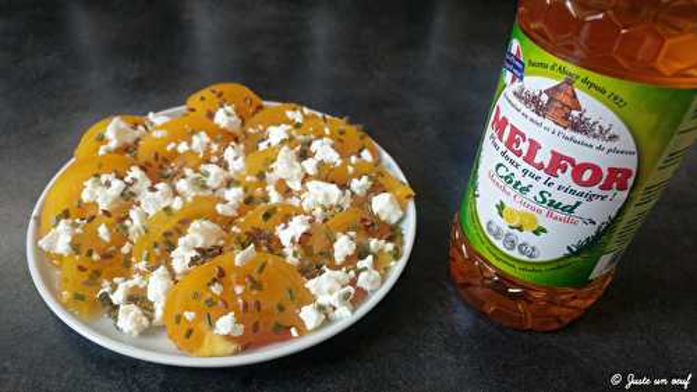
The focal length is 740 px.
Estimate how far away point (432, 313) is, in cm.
43.6
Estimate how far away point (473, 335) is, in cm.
42.5
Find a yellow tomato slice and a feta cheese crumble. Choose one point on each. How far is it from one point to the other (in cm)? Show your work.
Yellow tomato slice: at (241, 296), depth ~ 37.7 cm
Feta cheese crumble: at (332, 293), depth ~ 39.2 cm
Difference across the image ~ 4.6 cm
Depth difference = 39.2 - 37.7 = 1.5 cm
Distance = sqrt(difference across the image**2 + depth difference**2) = sqrt(4.6**2 + 1.5**2) = 4.8 cm
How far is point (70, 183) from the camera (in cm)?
44.0
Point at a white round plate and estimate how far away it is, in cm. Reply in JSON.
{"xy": [158, 336], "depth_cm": 37.8}
